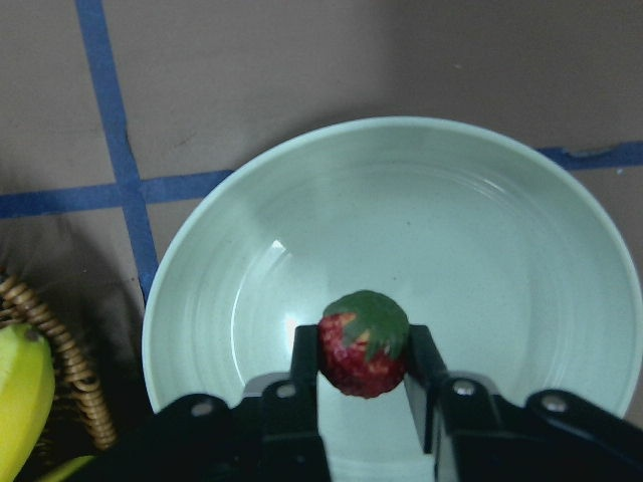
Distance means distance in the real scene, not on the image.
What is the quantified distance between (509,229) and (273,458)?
5.39 inches

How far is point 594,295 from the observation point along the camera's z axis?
18.5 centimetres

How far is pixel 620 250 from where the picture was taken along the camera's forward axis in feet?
0.555

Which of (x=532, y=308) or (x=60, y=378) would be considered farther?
(x=532, y=308)

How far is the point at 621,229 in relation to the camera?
0.635ft

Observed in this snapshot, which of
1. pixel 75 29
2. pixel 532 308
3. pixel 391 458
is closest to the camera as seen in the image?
pixel 75 29

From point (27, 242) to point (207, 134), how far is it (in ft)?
0.297

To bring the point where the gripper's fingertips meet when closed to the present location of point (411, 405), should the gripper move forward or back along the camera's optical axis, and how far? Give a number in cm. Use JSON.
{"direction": "back", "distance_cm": 2.0}

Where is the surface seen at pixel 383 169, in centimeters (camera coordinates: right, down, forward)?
(2.0, -2.7, 17.8)

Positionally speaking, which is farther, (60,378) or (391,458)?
(391,458)

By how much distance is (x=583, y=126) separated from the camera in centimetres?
18.1

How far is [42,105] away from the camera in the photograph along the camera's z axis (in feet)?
0.589

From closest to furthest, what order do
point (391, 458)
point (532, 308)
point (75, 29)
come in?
point (75, 29)
point (532, 308)
point (391, 458)

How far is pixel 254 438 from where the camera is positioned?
0.090 metres

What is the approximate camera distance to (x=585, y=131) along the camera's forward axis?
18.1 centimetres

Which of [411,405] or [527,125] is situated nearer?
[411,405]

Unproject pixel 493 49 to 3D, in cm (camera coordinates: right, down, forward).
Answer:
(6.0, -7.0, 17.3)

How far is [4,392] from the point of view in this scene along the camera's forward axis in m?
0.149

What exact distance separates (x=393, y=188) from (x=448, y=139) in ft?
0.101

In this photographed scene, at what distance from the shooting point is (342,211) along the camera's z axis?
18.7cm

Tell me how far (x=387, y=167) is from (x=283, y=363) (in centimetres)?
9.6

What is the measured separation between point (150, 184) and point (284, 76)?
0.069 meters

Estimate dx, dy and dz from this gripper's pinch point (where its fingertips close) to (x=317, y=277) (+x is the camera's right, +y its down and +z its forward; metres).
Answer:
(-0.016, -0.023, 0.036)

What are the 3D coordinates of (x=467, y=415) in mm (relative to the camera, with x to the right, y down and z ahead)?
(30, 38, 101)

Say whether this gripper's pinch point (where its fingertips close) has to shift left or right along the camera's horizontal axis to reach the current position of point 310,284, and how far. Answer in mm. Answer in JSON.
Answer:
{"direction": "left", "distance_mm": 19}

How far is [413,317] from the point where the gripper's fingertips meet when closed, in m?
0.048

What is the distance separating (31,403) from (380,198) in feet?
0.464
